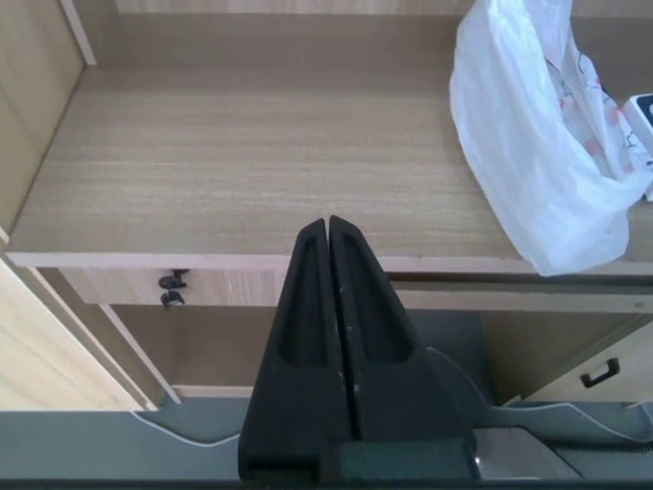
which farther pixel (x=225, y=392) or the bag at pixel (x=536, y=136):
Pixel (x=225, y=392).
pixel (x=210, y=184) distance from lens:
50.4 cm.
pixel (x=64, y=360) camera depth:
67.6 cm.
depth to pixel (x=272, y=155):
53.9 cm.
